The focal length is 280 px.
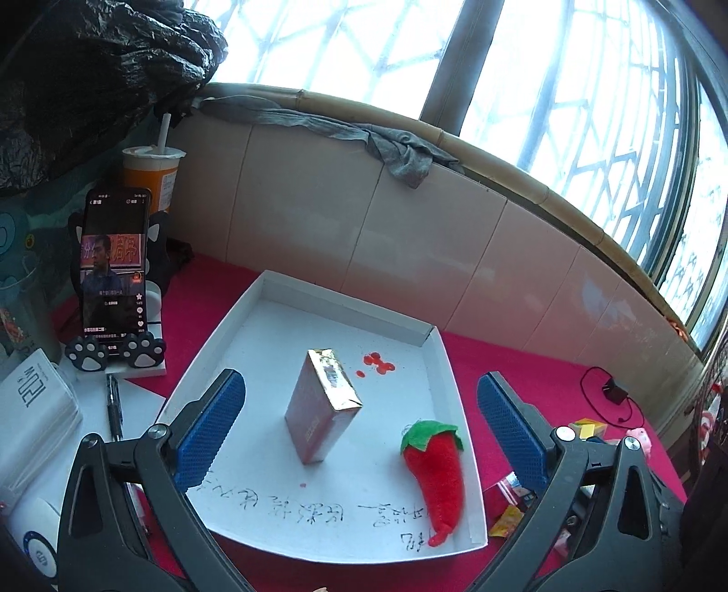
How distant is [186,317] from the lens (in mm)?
288

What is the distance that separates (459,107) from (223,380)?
0.546 metres

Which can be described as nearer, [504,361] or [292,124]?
[292,124]

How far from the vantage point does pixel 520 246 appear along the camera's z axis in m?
0.411

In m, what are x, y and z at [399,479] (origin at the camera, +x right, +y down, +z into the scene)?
(0.035, 0.162, 0.212)

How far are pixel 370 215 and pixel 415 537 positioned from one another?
1.273 ft

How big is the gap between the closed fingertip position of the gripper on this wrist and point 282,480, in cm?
13.3

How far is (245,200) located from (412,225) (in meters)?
0.252

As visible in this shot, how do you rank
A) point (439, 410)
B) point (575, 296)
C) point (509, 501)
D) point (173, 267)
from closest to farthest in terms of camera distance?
1. point (509, 501)
2. point (439, 410)
3. point (173, 267)
4. point (575, 296)

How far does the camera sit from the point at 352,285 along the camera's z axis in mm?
444

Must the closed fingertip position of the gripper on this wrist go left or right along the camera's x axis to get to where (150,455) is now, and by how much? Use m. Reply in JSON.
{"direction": "left", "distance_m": 0.057}

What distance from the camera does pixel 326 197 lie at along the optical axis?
1.238 ft

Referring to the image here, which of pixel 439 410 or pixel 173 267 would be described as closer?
pixel 439 410

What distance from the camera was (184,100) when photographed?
0.259 m

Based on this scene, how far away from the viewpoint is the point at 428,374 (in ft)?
1.167

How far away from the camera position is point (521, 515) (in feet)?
0.534

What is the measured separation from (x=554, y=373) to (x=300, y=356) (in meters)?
0.513

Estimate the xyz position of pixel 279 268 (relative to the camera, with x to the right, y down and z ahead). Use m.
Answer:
(-0.128, -0.048, 0.428)

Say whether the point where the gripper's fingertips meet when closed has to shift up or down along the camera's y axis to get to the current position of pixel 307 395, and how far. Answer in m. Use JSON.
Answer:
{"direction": "down", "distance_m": 0.033}

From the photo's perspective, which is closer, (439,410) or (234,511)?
(234,511)

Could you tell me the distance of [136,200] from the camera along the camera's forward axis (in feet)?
0.620

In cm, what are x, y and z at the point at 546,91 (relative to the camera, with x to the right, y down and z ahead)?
(42.2, -47.0, 39.7)

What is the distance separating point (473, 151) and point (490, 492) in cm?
44.7

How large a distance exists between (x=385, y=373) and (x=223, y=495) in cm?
23.2

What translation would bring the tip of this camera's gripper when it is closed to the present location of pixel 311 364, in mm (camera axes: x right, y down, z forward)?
(-32, 10, 54)

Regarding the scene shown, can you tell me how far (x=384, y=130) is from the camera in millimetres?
339

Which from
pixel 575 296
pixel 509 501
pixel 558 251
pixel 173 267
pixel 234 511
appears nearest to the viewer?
pixel 234 511
